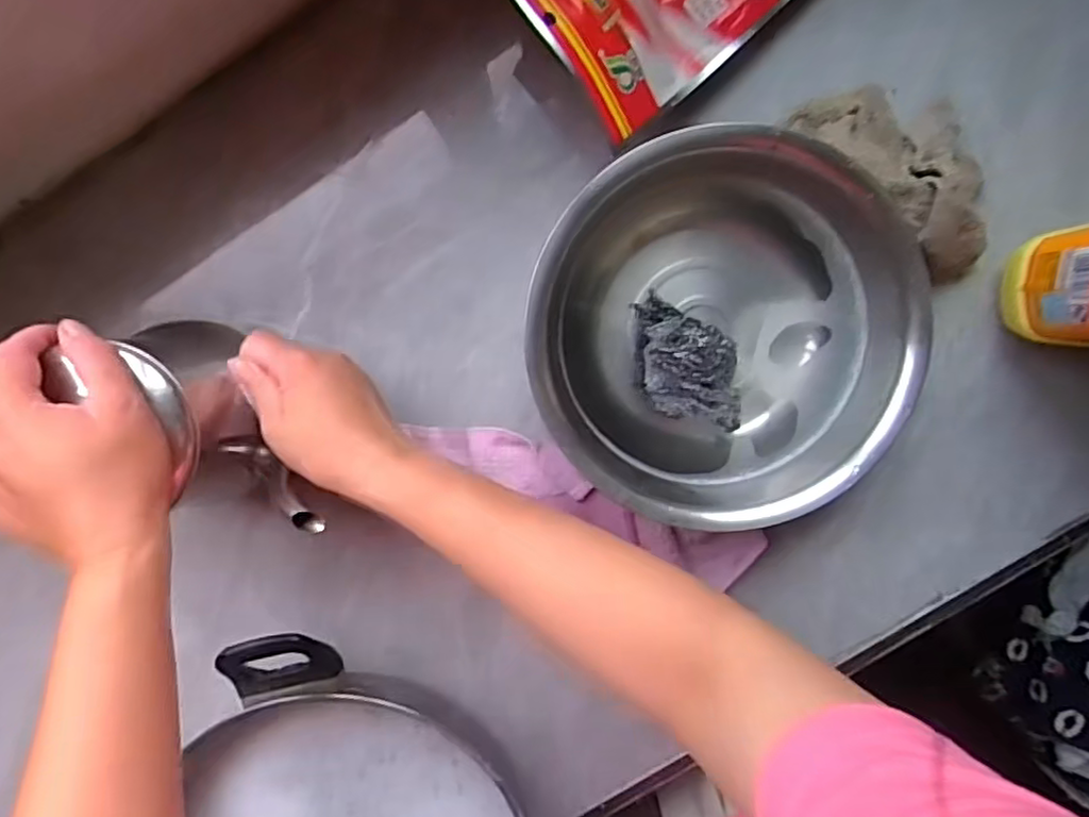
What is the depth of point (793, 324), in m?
0.396
